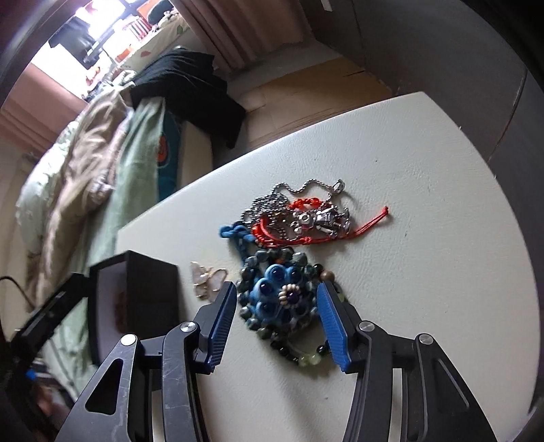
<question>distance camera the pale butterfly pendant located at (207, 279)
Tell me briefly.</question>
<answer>Somewhere near 16.8 cm.</answer>
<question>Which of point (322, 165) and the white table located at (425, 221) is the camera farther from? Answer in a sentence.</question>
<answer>Point (322, 165) is more distant.</answer>
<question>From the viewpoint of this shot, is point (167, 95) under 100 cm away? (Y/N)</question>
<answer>Y</answer>
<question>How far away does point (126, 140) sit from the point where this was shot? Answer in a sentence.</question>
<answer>The camera is 39.1 cm from point (126, 140).</answer>
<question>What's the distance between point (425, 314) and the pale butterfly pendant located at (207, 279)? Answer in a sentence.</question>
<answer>They're about 16.7 cm apart.</answer>
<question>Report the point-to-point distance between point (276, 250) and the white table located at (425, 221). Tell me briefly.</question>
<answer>Straight line: 10.5 cm.</answer>
